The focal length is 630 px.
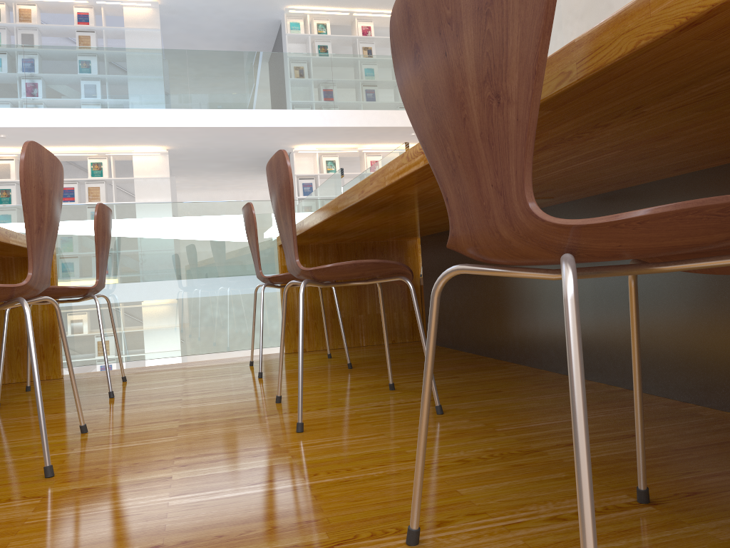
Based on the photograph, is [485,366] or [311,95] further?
[311,95]

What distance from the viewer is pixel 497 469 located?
113cm

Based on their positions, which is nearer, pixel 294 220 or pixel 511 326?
pixel 294 220

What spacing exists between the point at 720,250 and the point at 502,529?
1.52 feet

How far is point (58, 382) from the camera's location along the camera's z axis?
2709 millimetres

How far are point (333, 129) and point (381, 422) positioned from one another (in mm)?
7079

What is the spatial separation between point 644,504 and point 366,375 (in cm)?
147

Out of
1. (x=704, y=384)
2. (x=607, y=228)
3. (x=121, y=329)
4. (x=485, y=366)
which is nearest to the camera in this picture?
(x=607, y=228)

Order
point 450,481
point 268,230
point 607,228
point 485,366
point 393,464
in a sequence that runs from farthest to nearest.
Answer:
point 268,230 → point 485,366 → point 393,464 → point 450,481 → point 607,228

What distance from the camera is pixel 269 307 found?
3.29 m

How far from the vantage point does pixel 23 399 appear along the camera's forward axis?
7.54ft

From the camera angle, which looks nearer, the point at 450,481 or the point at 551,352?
the point at 450,481

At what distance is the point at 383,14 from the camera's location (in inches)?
374

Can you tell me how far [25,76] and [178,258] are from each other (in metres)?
5.58

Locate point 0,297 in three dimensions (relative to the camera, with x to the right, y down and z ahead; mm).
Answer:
(-767, 49, 1329)

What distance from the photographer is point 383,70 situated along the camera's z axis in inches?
332

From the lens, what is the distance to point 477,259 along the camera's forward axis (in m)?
0.75

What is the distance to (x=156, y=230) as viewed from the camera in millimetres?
3113

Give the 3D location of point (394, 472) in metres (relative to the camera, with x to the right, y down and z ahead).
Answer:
(0.05, 0.36, 1.15)

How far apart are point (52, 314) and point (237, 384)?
1.09 meters

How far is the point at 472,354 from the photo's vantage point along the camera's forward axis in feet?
8.94

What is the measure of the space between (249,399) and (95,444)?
21.6 inches

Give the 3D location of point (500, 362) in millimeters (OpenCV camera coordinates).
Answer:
(528, 342, 2456)
